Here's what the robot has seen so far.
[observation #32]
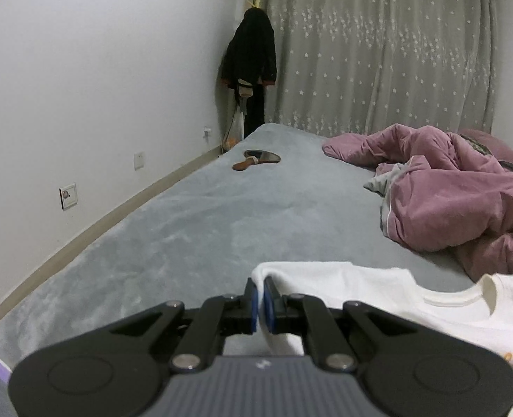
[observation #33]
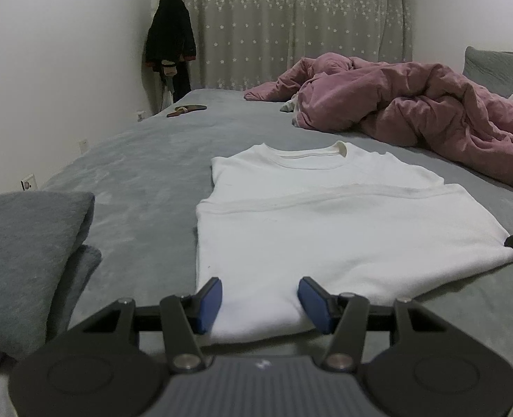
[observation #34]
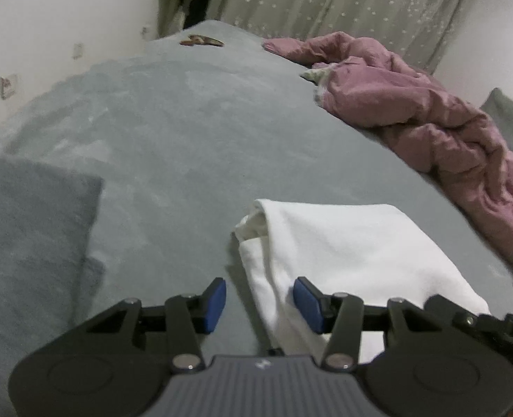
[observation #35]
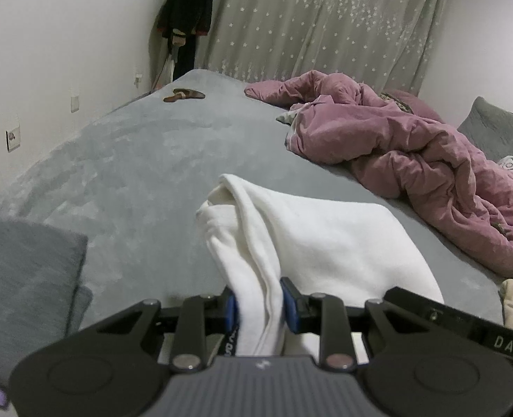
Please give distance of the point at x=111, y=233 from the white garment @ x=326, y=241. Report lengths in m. I'd say 0.24 metres.
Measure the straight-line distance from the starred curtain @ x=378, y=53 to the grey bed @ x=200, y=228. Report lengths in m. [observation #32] Just about 2.35 metres.
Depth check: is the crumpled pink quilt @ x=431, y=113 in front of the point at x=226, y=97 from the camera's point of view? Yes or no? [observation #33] Yes
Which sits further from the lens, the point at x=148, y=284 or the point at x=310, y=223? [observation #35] The point at x=148, y=284 is more distant.
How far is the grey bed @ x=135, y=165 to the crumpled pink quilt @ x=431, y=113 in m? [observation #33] My estimate is 0.59 metres.
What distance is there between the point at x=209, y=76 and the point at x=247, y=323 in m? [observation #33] Straight line: 2.57 metres.
